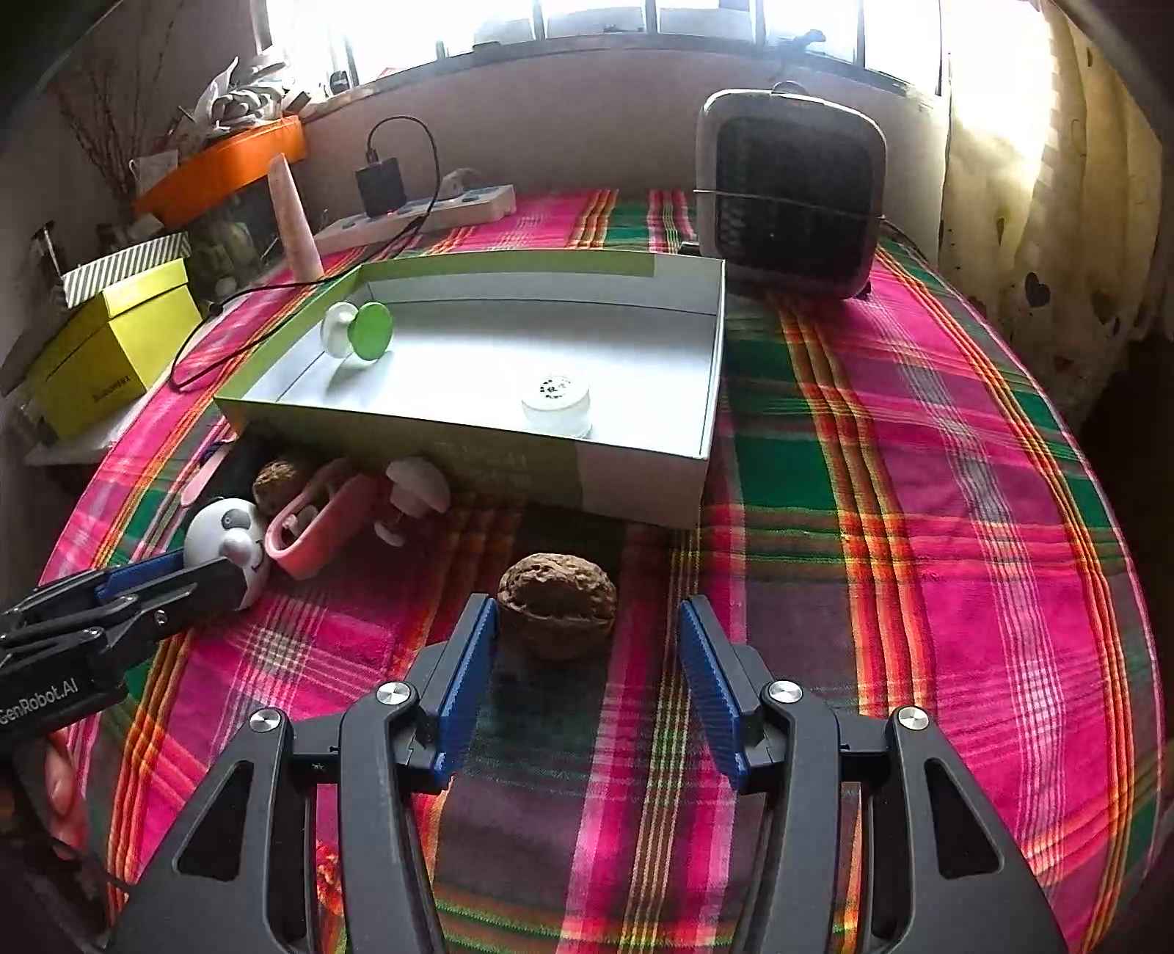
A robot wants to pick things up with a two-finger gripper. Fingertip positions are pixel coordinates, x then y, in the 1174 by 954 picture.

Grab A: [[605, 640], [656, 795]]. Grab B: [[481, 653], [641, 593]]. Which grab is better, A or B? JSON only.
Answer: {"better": "B", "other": "finger_hits_object"}

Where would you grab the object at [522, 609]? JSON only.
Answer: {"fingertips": [[476, 644], [643, 592]]}

